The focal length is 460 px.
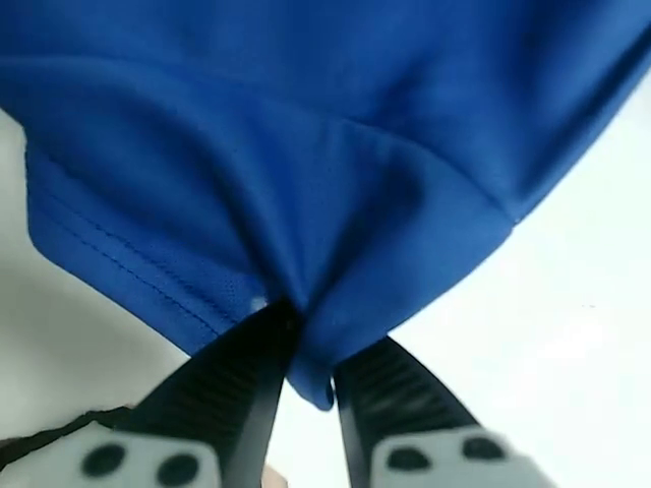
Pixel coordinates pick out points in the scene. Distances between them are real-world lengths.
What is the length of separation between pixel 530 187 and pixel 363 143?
4.9 centimetres

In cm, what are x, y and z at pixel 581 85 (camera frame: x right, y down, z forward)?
(6.5, -4.2, 12.1)

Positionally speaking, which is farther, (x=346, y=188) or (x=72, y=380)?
(x=72, y=380)

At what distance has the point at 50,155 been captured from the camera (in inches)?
5.18

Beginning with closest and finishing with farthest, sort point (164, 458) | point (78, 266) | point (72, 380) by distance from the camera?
point (164, 458), point (78, 266), point (72, 380)

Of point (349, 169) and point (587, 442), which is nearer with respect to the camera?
point (349, 169)

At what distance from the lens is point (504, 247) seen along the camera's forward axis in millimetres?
144

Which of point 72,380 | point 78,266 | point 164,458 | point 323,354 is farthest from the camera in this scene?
point 72,380

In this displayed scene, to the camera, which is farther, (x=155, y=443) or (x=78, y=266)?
(x=78, y=266)

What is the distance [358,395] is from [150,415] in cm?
4.0

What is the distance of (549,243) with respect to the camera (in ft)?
0.47

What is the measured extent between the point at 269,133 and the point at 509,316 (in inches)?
3.84

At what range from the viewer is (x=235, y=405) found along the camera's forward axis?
0.09 meters

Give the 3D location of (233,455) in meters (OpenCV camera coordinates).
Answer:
(-0.018, 0.036, 0.079)

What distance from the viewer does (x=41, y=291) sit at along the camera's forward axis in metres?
0.15

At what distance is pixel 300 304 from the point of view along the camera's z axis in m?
0.13

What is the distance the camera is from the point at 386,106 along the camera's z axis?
12.8 centimetres

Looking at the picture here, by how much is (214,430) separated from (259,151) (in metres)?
0.08

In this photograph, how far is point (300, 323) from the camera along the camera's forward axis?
12.7 cm

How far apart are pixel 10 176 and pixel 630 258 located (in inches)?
7.51

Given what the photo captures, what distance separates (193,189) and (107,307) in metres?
0.06

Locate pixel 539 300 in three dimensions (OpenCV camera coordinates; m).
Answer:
(0.067, 0.018, 0.151)

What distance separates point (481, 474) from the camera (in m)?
0.07
